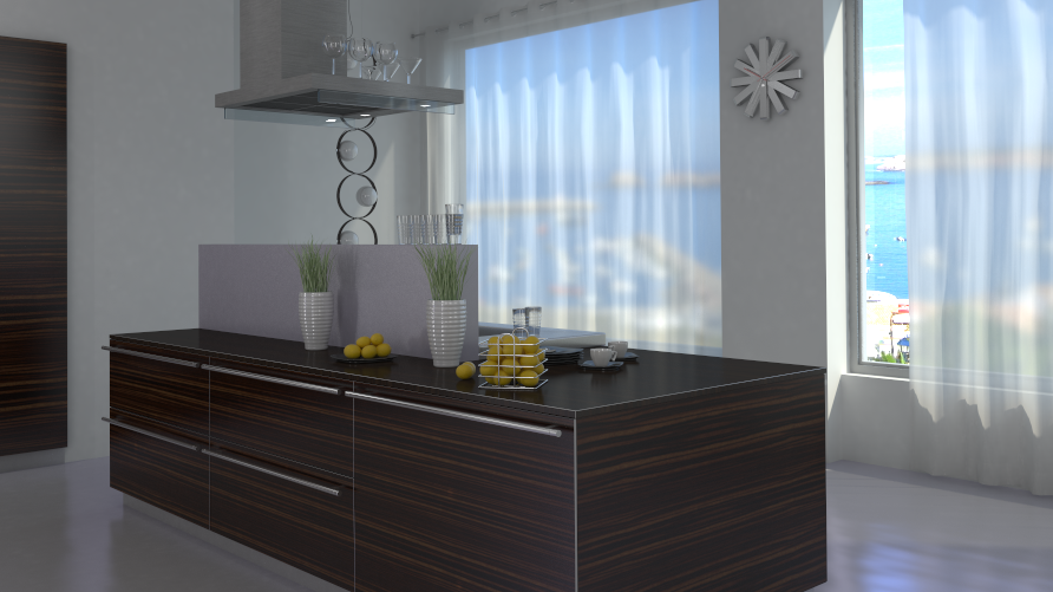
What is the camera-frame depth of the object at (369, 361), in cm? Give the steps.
Edges: (332, 359), (399, 356)
Physical size across the view ≈ 26.0 cm
Size in pixels = √((399 − 332)² + (359 − 356)²) = 67 px
Focal length ≈ 1050 px
Distance from the camera = focal length × physical size / size in pixels = 1050 × 26.0 / 67 = 407.5 cm
